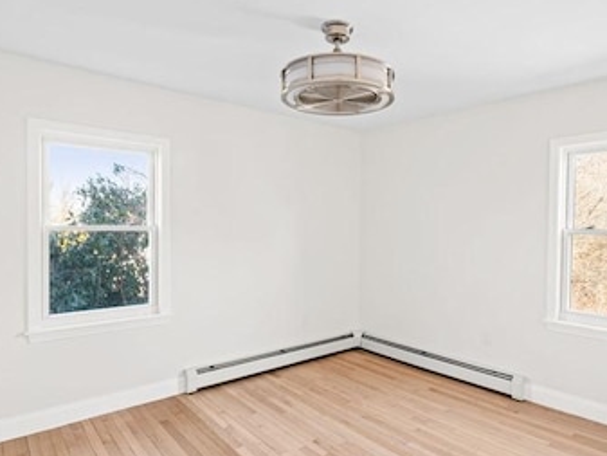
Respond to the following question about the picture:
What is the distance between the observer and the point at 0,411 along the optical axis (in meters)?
3.27

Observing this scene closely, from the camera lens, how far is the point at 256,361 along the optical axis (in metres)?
4.33

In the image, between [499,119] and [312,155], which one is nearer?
[499,119]

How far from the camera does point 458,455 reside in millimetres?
2740

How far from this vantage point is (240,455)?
114 inches

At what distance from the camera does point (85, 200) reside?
368 cm

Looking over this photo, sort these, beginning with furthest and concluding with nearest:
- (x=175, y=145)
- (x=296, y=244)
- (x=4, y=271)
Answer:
(x=296, y=244) > (x=175, y=145) > (x=4, y=271)

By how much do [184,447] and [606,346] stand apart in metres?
2.98

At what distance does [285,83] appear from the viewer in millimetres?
2438

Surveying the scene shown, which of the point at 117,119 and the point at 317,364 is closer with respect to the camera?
the point at 117,119

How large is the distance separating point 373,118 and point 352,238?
4.54ft

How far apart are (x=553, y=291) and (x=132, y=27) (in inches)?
133

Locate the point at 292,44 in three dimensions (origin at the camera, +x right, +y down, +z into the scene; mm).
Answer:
(-39, -1096, 2846)

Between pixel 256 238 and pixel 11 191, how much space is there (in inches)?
74.5

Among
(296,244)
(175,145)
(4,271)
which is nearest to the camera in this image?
(4,271)

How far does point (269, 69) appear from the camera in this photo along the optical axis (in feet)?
10.9

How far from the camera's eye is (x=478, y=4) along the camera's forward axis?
7.35 feet

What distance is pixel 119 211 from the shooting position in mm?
3828

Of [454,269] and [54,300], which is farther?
[454,269]

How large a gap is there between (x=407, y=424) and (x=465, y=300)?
1382 millimetres

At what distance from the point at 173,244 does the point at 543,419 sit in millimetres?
3177

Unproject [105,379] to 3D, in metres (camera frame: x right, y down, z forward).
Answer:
(-1.45, 1.14, 3.66)

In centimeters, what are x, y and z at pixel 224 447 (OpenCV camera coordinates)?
(-48, 141, 301)
